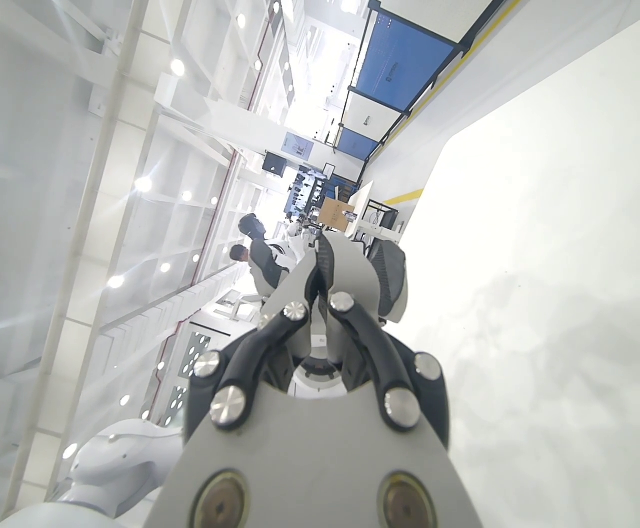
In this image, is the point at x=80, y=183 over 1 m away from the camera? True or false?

True

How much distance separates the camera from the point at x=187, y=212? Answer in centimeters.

461.9 cm

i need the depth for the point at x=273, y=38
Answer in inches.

198.6 in

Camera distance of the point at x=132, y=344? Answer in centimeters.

392.2 cm

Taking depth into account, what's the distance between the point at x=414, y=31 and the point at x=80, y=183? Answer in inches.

160.5 in

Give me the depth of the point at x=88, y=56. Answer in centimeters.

236.3 cm

